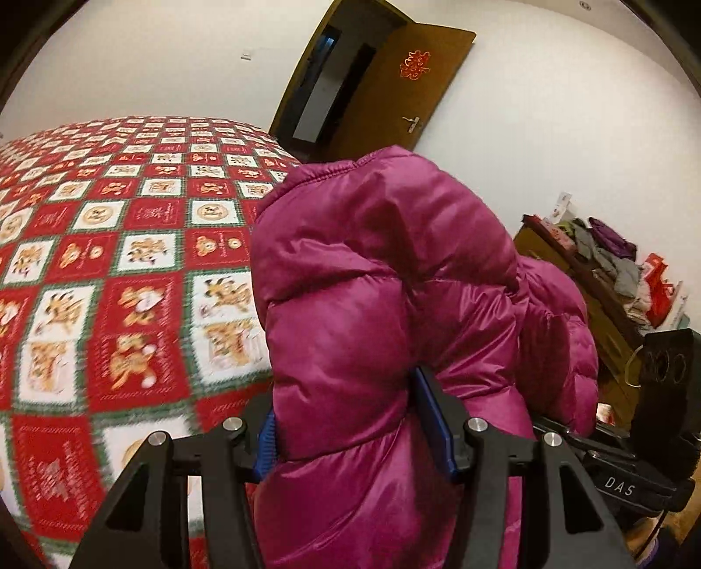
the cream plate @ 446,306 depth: not visible
